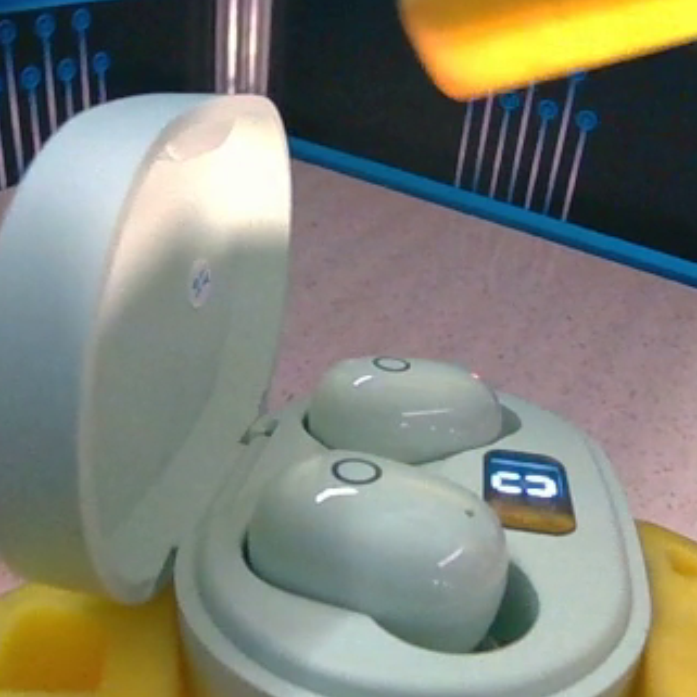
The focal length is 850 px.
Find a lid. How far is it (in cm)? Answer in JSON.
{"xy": [70, 348], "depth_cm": 5.0}
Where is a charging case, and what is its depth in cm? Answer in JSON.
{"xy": [124, 444], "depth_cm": 6.2}
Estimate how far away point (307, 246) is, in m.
0.658
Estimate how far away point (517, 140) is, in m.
0.774
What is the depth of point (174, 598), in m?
0.064
